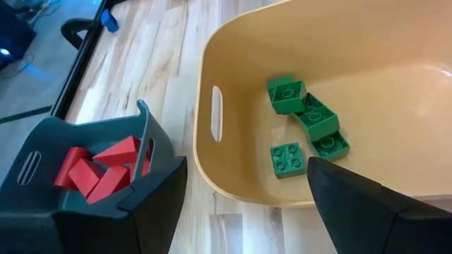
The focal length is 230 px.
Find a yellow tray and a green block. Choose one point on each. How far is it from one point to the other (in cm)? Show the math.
Yellow tray: pixel (364, 48), depth: about 25.9 cm
Green block: pixel (287, 161), depth: about 25.0 cm
Offset in the image plane: about 15.7 cm
Depth offset = 25.9 - 25.0 = 0.9 cm
Straight-line distance = sqrt(offset in the image plane^2 + depth offset^2) = sqrt(15.7^2 + 0.9^2) = 15.7 cm
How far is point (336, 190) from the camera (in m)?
0.08
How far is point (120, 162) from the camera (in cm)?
29.5
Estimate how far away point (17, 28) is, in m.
2.74
